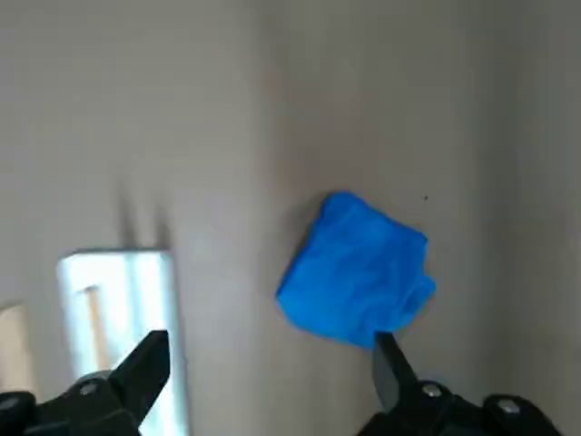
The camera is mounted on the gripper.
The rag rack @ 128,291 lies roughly 25 centimeters from the fingertips.
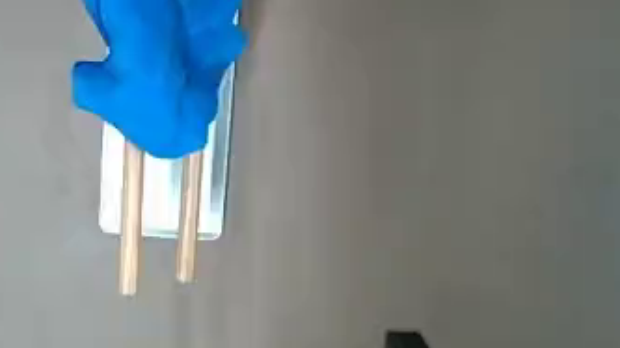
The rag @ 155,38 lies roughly 29 centimeters from the fingertips.
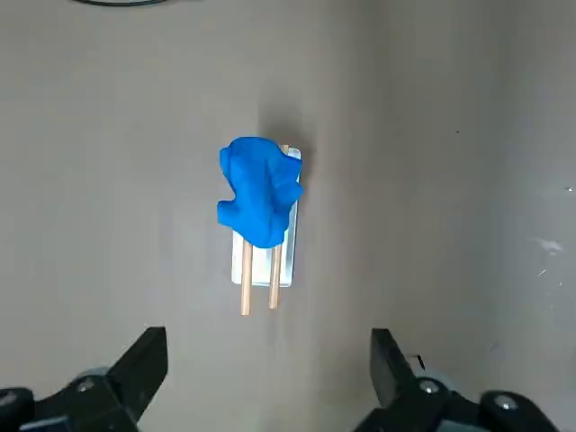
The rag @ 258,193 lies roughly 28 centimeters from the fingertips.
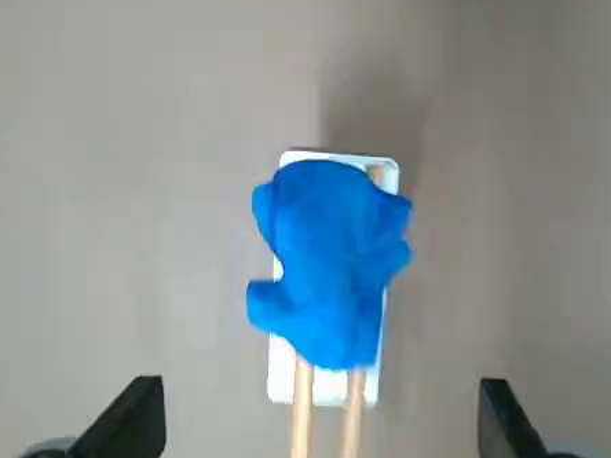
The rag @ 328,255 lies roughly 17 centimeters from the fingertips.
